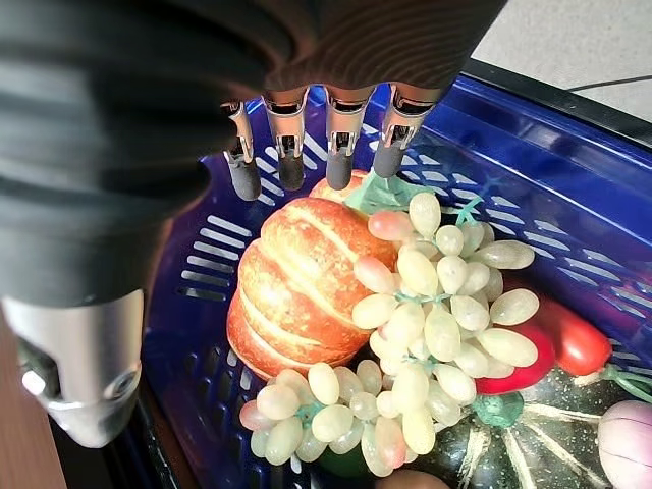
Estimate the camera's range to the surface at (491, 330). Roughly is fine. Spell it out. twenty centimetres
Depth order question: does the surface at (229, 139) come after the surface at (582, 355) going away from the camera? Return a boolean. false
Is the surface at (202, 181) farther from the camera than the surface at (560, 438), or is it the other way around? the surface at (560, 438)
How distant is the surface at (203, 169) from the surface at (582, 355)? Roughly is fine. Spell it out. thirty centimetres
